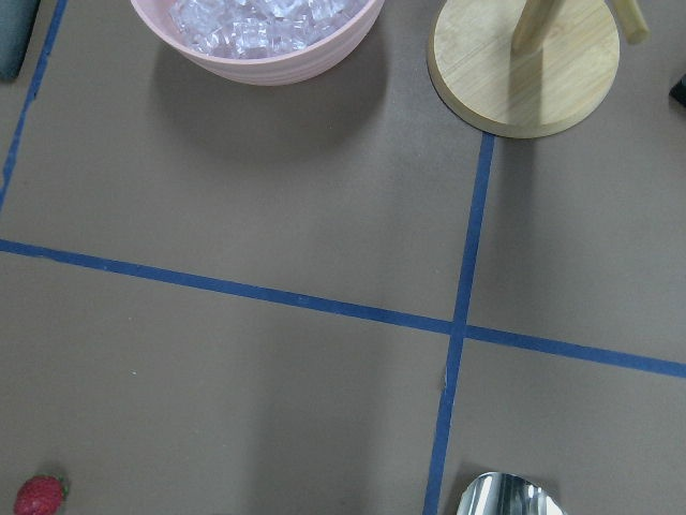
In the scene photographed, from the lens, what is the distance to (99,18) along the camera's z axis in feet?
1.48

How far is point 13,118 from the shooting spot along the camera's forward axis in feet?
1.45

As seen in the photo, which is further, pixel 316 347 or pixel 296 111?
pixel 296 111

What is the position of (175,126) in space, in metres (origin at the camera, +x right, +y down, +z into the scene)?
(-0.145, -0.112, 0.426)

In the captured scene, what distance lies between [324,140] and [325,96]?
1.54 inches

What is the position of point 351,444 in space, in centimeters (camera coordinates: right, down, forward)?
(0.5, 14.1, 37.0)

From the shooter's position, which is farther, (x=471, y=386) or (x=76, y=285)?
(x=76, y=285)

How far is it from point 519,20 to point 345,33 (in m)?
0.14

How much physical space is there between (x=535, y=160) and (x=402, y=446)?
9.62 inches

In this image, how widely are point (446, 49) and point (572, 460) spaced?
330 millimetres

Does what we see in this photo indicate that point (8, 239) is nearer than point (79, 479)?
No

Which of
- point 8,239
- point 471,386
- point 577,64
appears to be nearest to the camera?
point 471,386

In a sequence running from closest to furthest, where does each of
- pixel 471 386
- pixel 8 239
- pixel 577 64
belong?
pixel 471 386 → pixel 577 64 → pixel 8 239

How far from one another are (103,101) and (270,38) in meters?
0.17

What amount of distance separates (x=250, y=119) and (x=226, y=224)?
0.09m

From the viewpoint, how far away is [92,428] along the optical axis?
0.39 m

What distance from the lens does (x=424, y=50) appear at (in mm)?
419

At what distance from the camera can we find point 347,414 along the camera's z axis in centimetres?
37.4

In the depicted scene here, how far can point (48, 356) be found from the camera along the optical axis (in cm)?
40.1

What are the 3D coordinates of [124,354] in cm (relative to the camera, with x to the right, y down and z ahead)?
(-17.5, 7.9, 39.6)

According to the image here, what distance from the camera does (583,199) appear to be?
0.39 metres

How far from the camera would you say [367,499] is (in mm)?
362

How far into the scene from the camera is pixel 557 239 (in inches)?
15.04
